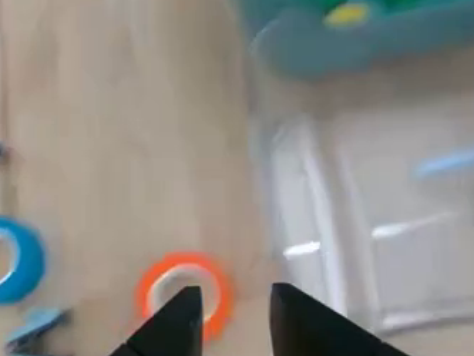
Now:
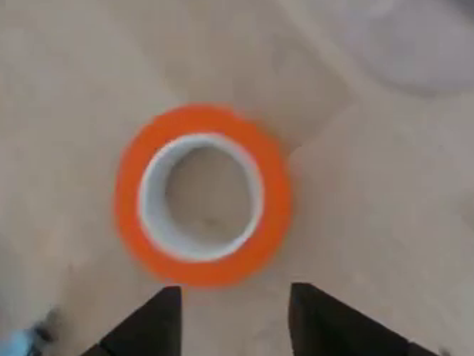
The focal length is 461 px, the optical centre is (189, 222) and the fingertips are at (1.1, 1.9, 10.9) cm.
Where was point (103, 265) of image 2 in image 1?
[114, 300]
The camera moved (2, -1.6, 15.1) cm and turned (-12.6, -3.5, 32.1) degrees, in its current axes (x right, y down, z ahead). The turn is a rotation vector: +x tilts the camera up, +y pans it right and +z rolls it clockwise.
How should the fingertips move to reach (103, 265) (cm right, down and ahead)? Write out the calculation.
Match in image 1: (114, 300)
Lens distortion: small
Without the rotation = (114, 300) rotated by (12.6, 3.5, -32.1) degrees = (167, 222)
Disparity in x = 167 - 103 = 64 px
Pixels from centre = 167 - 189 = -22 px
Depth = (focal length * move right - pixels from centre * move ahead) / disparity = (461 * 2 - (-22) * 15.1) / 64 = (922 - (-332.2)) / 64 = 1254.2 / 64 = 19.6 cm
Right of the camera = (x - centre x) * depth / focal length = (103 - 189) * 19.6 / 461 = -3.7 cm
Down from the camera = (y - centre y) * depth / focal length = (265 - 222) * 19.6 / 461 = 1.8 cm
Offset = (right, down, depth) - fingertips = (-3.7, 1.8, 19.6) - (1.1, 1.9, 10.9) = (-4.8, -0.1, 8.7) cm
Would closing now pinch that exact spot? no
